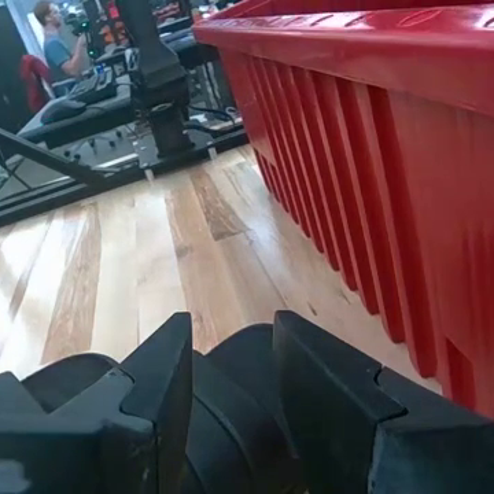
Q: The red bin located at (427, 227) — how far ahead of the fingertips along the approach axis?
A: 8.2 centimetres
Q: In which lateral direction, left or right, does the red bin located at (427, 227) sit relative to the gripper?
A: right
